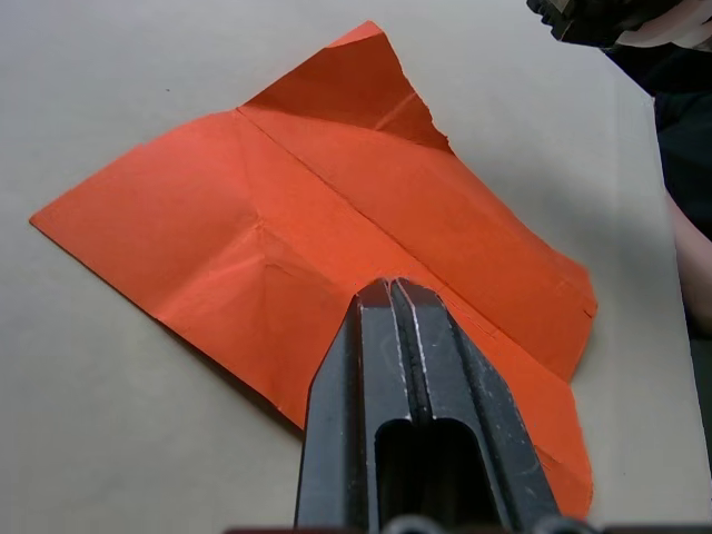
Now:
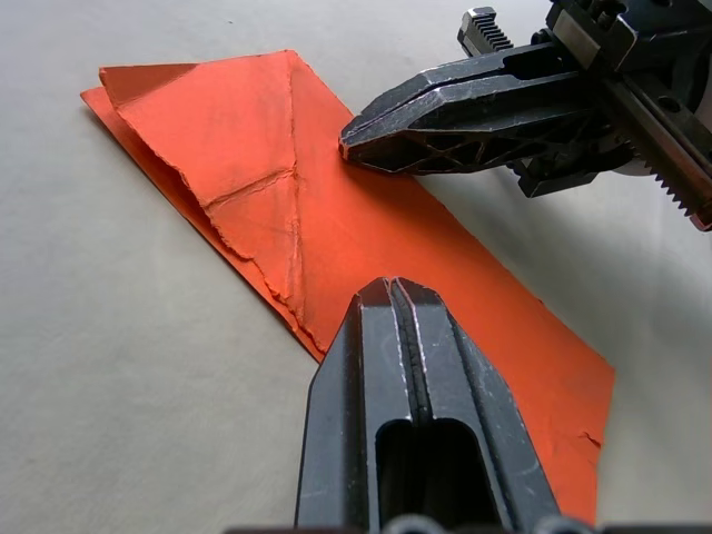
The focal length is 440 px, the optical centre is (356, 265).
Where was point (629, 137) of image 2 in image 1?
moved
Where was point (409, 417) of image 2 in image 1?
on the gripper
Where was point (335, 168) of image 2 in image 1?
moved
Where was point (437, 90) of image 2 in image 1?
moved
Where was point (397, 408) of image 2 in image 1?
on the gripper
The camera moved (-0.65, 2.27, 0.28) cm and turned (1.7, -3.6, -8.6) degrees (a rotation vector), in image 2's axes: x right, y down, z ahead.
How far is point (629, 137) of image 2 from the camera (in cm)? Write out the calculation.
Same point in image 1: it moved, so can't triangulate
Estimated depth ≈ 11.6 cm
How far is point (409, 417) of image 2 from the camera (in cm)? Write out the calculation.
Same point in image 1: it moves with the camera, so can't triangulate
Estimated depth ≈ 5.8 cm
